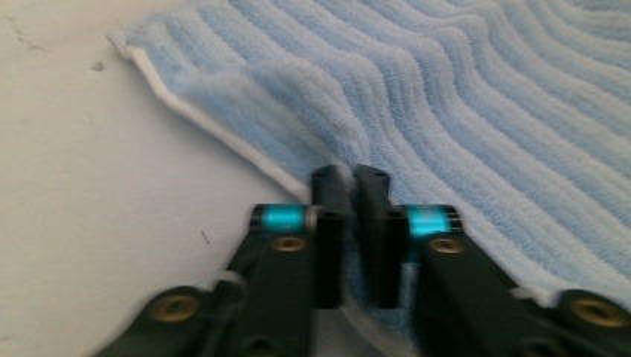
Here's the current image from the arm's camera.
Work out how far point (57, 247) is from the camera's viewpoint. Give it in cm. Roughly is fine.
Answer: Approx. 10 centimetres.
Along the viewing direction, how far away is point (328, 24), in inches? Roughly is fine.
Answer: Approx. 6 inches.
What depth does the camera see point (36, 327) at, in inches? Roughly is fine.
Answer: Approx. 4 inches.
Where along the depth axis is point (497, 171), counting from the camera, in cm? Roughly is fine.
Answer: Approx. 11 centimetres.
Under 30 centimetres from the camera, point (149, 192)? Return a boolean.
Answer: True
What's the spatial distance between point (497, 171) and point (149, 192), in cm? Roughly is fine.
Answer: Approx. 12 centimetres.
